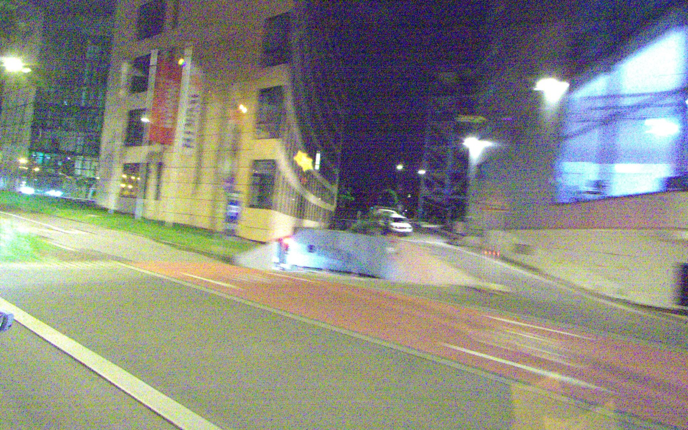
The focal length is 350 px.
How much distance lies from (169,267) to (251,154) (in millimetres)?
10657

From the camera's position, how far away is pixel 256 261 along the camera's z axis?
1437cm

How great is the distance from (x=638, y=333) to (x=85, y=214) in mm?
20824

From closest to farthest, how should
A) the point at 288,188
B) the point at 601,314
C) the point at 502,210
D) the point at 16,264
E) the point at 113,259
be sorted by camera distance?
the point at 16,264 → the point at 113,259 → the point at 601,314 → the point at 502,210 → the point at 288,188

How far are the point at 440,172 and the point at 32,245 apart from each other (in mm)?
38244

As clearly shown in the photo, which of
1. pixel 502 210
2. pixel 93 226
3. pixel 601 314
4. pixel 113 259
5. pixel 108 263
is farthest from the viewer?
pixel 93 226

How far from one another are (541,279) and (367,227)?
22087 millimetres

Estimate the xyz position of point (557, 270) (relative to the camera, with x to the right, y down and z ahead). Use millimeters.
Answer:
(12035, 2474, 20085)

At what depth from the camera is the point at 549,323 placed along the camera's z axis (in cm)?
651

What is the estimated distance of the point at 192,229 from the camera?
16.3 m

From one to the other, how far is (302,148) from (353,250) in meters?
11.2

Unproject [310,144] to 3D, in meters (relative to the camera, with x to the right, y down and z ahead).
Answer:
(-3.93, -8.53, 39.25)

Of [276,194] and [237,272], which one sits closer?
[237,272]

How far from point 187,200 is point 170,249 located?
31.2 feet

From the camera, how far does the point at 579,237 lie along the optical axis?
773 inches

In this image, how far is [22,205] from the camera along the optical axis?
1979 centimetres

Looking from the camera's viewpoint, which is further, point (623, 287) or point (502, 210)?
point (623, 287)

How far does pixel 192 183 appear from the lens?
1984cm

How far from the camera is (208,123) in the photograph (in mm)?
19474

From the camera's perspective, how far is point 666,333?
22.8 feet

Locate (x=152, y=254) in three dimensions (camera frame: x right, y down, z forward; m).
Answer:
(-5.22, 0.77, 9.57)

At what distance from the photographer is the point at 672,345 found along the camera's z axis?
19.4ft

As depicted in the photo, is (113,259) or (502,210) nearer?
(113,259)
